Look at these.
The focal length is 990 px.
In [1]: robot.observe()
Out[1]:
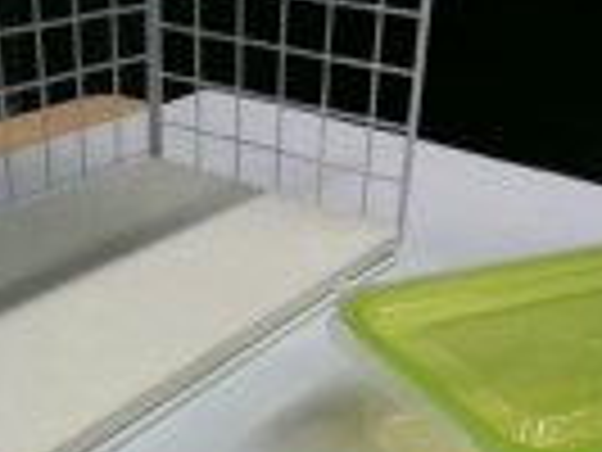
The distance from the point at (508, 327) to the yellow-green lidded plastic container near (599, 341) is 3.0 cm.
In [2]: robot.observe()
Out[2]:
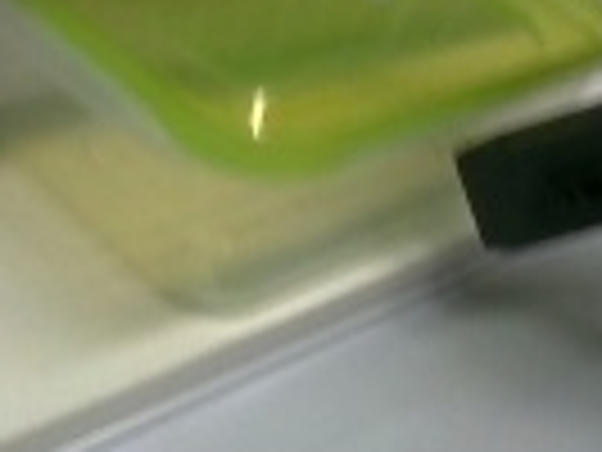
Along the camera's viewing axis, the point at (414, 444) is 21.1 cm out.
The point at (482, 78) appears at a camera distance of 21.2 cm.
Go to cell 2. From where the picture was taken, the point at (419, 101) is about 19.5 cm away.
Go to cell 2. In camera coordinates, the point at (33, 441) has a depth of 17.4 cm.
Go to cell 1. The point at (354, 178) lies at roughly 56.5 cm from the camera.
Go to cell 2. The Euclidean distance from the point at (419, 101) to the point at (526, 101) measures 3.4 cm.
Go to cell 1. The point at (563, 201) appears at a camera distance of 56.5 cm.
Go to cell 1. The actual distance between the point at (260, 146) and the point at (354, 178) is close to 7.3 cm.
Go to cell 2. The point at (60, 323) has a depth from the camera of 19.4 cm.
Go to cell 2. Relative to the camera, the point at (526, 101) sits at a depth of 21.8 cm.
